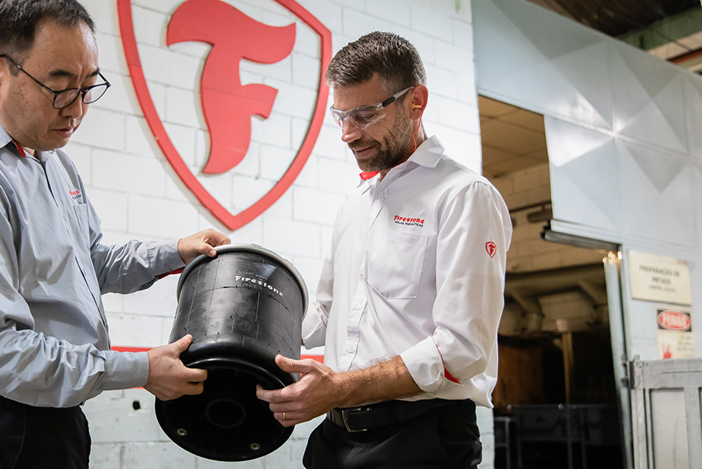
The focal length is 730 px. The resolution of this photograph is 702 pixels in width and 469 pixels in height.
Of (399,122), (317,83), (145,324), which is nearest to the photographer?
(399,122)

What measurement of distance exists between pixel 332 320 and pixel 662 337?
4.80 meters

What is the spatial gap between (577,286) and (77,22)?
25.3ft

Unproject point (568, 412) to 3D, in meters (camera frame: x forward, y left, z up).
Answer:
(6.54, -1.90, -1.55)

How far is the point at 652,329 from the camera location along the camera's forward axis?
5909 mm

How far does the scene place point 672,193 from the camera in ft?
21.3

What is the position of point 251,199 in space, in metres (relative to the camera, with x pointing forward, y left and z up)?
(3.66, 0.50, 0.18)

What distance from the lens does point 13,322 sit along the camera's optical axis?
4.45 feet

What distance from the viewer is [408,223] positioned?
183cm

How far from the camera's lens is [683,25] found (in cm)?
744

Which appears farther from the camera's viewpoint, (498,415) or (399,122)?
(498,415)

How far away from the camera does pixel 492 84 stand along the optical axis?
4976mm

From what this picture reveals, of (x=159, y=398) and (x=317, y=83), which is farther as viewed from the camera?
(x=317, y=83)

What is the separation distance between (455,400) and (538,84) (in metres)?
4.08

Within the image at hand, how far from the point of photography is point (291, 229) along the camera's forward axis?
3783mm

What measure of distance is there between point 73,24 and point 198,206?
77.6 inches

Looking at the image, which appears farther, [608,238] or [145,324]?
[608,238]

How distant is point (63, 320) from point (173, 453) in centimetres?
191

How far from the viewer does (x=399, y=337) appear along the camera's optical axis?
1.76 meters

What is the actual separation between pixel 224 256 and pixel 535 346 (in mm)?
7323

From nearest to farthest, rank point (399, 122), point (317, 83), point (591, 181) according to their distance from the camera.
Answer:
point (399, 122), point (317, 83), point (591, 181)

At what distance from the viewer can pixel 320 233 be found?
3.90 m

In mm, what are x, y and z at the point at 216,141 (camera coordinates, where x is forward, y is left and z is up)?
(3554, 661, 456)
